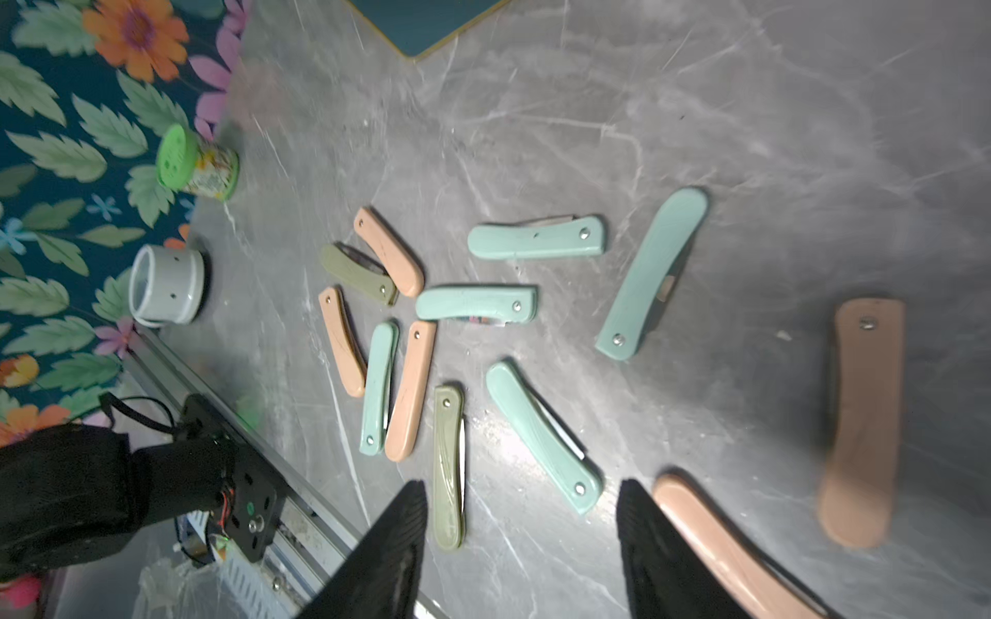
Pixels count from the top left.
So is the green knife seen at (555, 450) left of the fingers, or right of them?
Confirmed: right.

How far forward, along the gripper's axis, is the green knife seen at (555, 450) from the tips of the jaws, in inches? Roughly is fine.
3 in.

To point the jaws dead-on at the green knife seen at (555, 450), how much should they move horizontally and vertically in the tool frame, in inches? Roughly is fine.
Shift 1 in right and 3 in down.

